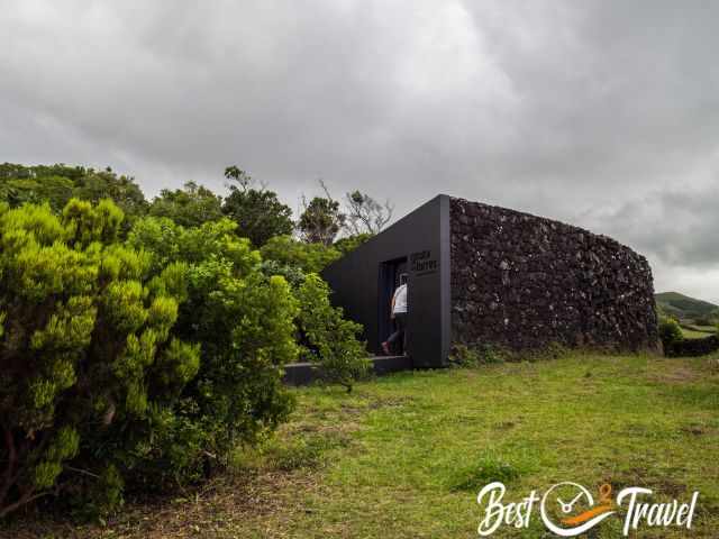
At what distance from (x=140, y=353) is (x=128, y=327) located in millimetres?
159

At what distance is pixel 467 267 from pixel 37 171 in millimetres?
28767

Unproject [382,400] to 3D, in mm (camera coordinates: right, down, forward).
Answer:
(298, 1693, 6879)

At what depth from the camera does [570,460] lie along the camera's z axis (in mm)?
3746

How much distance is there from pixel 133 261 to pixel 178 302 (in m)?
0.38

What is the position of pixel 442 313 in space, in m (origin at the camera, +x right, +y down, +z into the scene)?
(1.54, 0.83, 9.91)

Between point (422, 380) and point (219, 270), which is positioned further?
point (422, 380)

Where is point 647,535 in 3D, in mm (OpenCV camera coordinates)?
(1395, 1286, 2574)

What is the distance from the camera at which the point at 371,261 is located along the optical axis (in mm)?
13109

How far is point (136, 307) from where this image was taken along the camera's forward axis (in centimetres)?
296

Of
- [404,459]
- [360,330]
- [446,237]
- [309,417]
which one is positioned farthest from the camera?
[446,237]

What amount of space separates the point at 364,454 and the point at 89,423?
213 centimetres

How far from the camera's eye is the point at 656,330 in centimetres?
1719

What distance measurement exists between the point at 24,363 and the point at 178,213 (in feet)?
79.4

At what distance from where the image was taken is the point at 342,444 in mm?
4633

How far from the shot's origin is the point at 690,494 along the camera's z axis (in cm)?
296

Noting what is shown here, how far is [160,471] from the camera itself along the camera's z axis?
3.40m

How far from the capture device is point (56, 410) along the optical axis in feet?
9.53

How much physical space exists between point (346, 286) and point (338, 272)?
798 millimetres

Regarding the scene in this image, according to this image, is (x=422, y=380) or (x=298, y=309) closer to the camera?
(x=298, y=309)

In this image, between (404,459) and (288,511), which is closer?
(288,511)

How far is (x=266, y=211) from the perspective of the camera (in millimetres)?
29969

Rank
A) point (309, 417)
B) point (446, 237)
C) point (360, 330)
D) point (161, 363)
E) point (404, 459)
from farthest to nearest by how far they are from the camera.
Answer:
point (446, 237)
point (360, 330)
point (309, 417)
point (404, 459)
point (161, 363)
